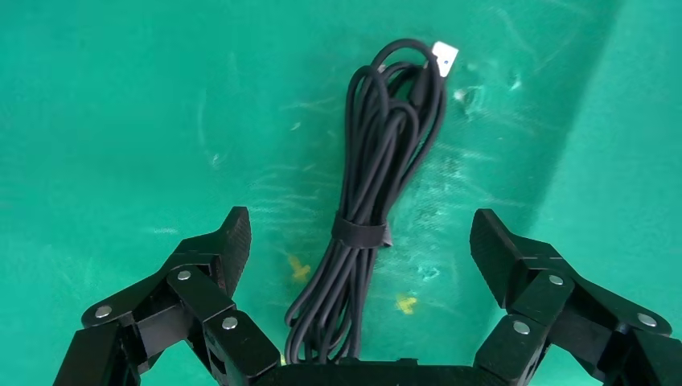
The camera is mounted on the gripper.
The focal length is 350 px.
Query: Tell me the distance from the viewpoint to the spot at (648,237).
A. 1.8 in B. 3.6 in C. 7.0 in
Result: C. 7.0 in
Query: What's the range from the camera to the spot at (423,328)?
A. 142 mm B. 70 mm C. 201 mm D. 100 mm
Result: C. 201 mm
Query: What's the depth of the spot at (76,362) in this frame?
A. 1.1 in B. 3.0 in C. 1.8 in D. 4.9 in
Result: B. 3.0 in
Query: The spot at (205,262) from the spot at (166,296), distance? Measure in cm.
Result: 1.5 cm
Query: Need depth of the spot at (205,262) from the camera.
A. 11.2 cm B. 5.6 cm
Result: A. 11.2 cm
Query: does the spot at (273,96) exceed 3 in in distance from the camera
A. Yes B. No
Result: A. Yes
